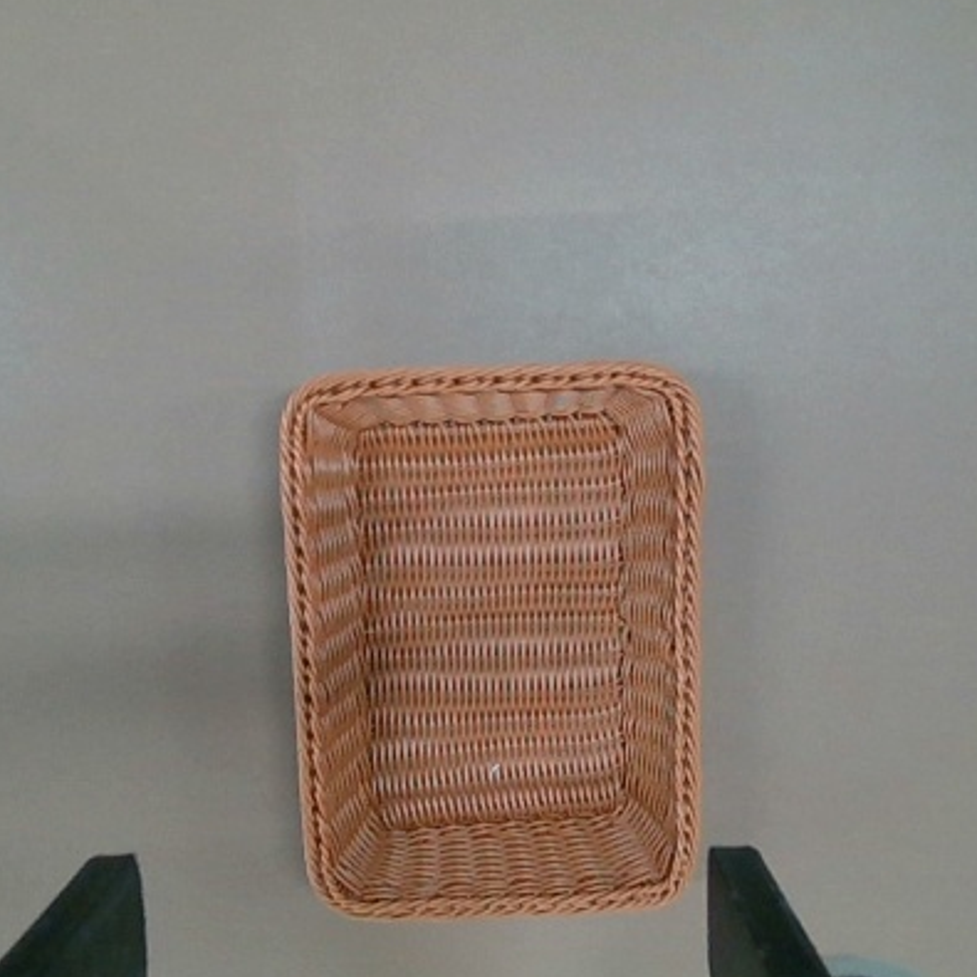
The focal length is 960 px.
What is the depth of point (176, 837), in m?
0.657
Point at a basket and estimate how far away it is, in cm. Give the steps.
Pixel: (493, 525)
Edges: (488, 370), (508, 914)
Size in the image = √((508 − 488)² + (914 − 370)²) = 544 px
True size ≈ 34.3 cm
Depth = focal length × true size ÷ size in the image = 960 × 34.3 ÷ 544 = 60.5 cm
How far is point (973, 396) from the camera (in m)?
0.610
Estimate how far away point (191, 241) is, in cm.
59.7
